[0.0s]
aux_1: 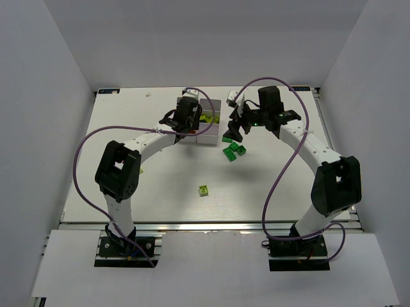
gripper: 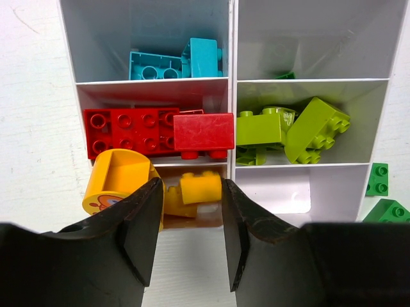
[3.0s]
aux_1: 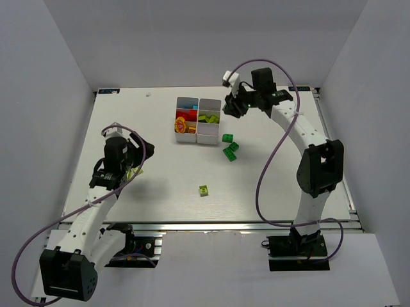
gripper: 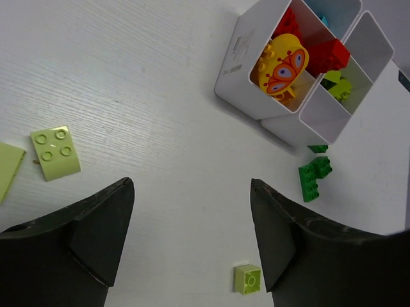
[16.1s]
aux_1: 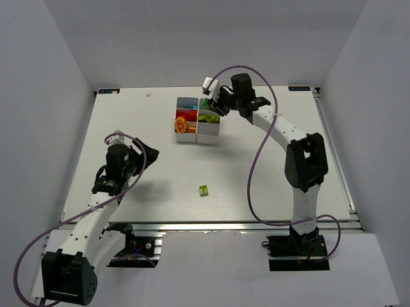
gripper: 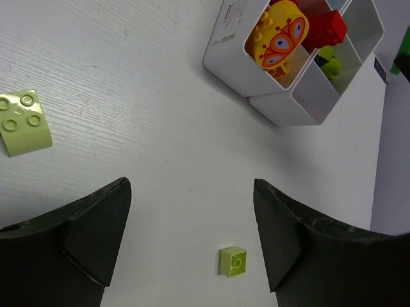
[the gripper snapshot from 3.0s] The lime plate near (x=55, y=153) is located 15.3 centimetres from the end effector's fingertips.
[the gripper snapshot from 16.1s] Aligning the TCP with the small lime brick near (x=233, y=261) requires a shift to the right.
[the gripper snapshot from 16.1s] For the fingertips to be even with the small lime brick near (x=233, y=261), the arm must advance 2.2 centimetres.
